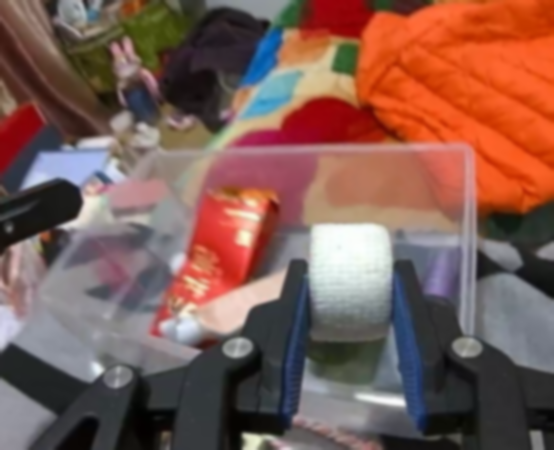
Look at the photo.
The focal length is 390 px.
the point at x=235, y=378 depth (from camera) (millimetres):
77
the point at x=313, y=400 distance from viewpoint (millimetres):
164
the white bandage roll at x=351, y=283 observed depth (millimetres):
109
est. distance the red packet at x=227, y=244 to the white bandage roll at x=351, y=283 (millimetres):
178
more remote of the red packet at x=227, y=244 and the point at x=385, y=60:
point at x=385, y=60
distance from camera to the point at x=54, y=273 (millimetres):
242
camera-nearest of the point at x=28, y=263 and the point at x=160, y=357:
point at x=160, y=357
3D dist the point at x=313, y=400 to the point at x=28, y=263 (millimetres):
790
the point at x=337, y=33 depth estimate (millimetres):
694
